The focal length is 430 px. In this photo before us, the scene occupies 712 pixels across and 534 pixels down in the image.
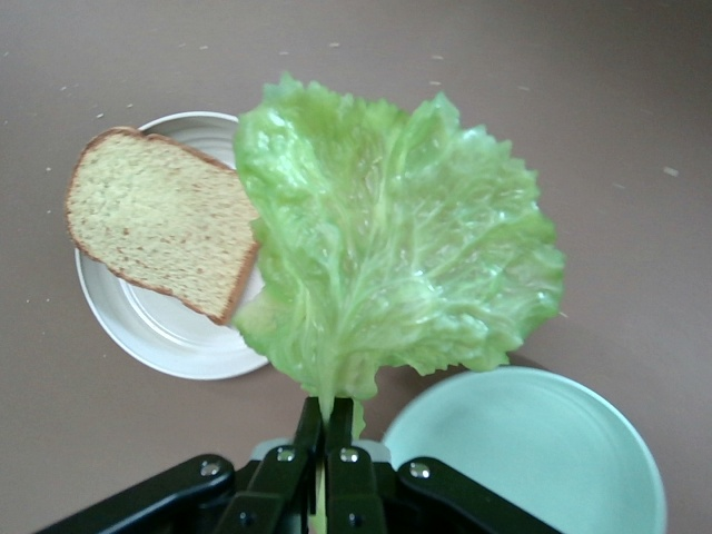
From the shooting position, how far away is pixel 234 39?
1.103 feet

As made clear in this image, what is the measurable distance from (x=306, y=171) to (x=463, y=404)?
0.244 meters

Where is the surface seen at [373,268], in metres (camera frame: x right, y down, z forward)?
(0.005, 0.000, 0.137)

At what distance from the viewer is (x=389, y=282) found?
13.8 centimetres

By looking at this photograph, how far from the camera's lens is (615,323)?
315 millimetres

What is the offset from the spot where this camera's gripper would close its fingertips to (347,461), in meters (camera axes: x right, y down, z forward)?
(0.008, -0.008, -0.049)

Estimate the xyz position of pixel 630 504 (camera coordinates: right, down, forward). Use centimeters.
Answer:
(19.4, 16.9, 30.5)

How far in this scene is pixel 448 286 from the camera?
0.466 ft

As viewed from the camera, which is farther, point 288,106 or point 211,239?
point 211,239

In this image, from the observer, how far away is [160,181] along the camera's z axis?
0.992 feet

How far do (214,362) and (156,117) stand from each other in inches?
7.90

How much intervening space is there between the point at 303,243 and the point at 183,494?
0.245 ft

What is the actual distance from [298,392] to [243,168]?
24.3 cm

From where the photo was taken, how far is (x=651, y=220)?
1.015 ft

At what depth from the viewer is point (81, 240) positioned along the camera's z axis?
0.308 m

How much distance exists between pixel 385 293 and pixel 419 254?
17 mm

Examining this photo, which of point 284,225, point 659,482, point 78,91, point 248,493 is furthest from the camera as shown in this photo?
point 78,91

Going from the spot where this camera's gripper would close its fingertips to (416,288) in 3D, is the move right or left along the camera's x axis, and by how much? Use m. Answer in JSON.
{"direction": "right", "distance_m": 0.029}

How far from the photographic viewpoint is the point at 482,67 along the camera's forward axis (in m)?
0.318

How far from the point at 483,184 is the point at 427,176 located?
0.019 meters

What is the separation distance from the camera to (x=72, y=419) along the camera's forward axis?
365 millimetres

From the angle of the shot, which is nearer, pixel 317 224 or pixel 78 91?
pixel 317 224

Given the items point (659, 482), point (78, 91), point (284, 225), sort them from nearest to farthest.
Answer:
point (284, 225) → point (659, 482) → point (78, 91)

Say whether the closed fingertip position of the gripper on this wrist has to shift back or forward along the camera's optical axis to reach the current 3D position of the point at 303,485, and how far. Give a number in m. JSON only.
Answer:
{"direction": "back", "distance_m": 0.051}

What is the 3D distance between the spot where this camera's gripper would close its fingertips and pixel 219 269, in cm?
18.8

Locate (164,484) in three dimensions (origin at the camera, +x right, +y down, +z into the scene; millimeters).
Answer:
(-48, 53, 105)

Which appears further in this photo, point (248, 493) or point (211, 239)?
point (211, 239)
